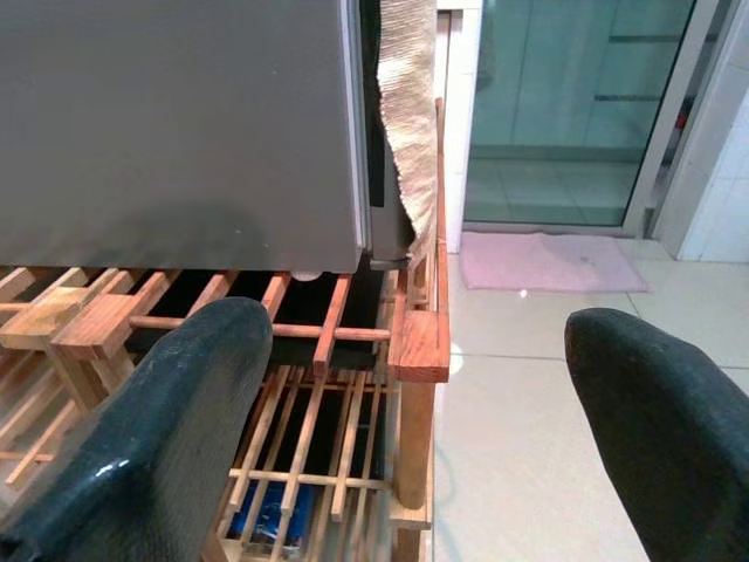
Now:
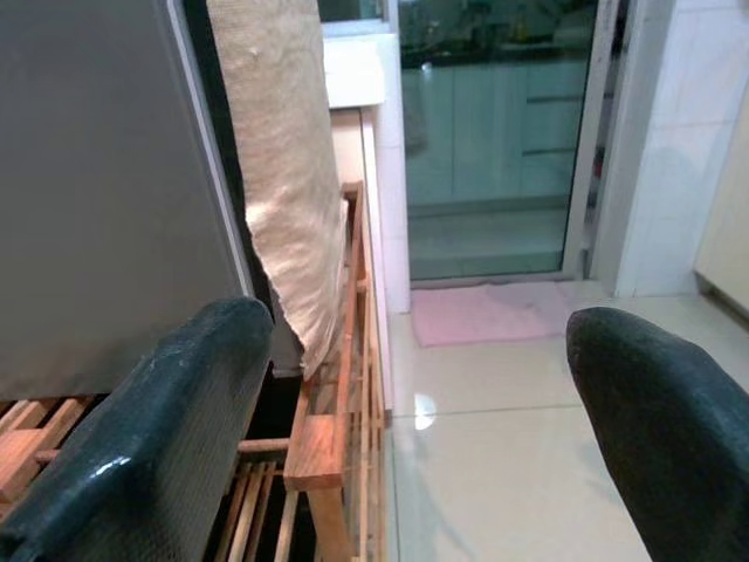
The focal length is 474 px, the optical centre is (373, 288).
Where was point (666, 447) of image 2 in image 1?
on the gripper
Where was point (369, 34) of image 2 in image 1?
out of view
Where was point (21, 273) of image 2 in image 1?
[125, 123]
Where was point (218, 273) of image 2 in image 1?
[335, 140]
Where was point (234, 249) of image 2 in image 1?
[357, 114]
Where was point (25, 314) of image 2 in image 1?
[123, 171]
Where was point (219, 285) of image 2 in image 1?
[334, 154]
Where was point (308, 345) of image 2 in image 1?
[419, 233]
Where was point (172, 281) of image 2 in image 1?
[283, 146]
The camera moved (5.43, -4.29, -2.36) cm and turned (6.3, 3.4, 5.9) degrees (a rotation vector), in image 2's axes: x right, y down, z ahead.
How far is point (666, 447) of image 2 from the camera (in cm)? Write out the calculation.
In image 1: it moves with the camera, so can't triangulate
Depth ≈ 6.8 cm
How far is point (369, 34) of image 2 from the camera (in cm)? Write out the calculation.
In image 1: out of view, so can't triangulate
Depth ≈ 117.1 cm
